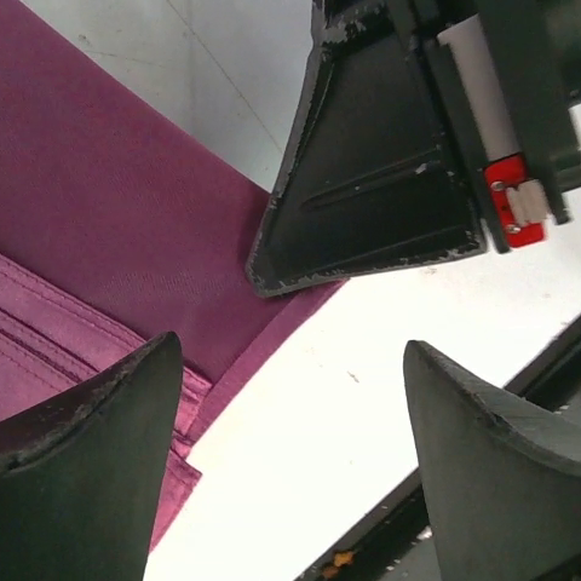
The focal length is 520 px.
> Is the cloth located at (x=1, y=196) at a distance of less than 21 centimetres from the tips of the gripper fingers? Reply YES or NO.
YES
